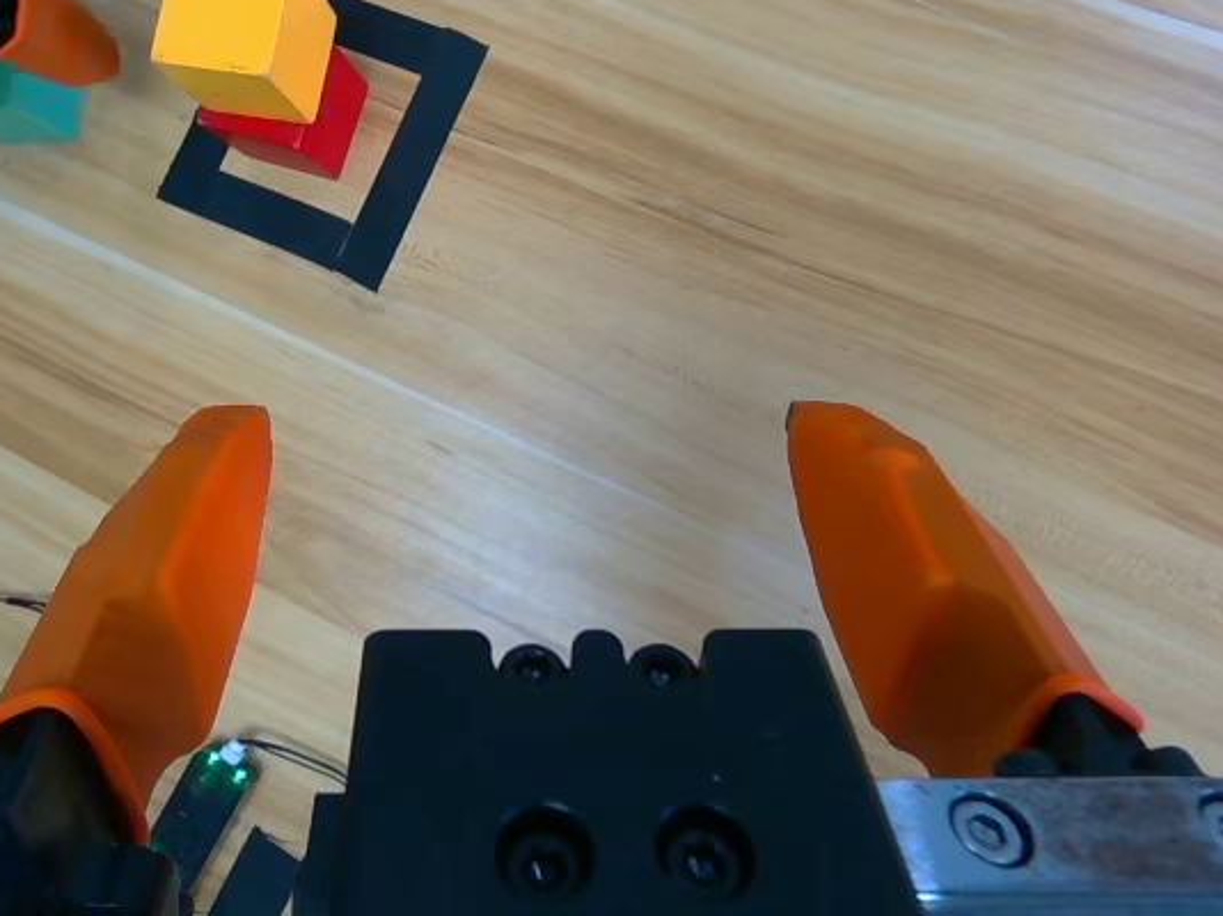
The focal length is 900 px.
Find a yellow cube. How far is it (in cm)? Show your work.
Position in the image: (248, 24)
Endpoints: (159, 17), (331, 46)
Size in pixels = √((331 − 159)² + (46 − 17)²) = 174 px
Physical size ≈ 5.3 cm
Depth = focal length × physical size ÷ size in pixels = 900 × 5.3 ÷ 174 = 27.4 cm
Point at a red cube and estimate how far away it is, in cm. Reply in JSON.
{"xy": [314, 147], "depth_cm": 31.9}
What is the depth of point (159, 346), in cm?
35.4
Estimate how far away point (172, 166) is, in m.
0.359
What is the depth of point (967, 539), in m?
0.106
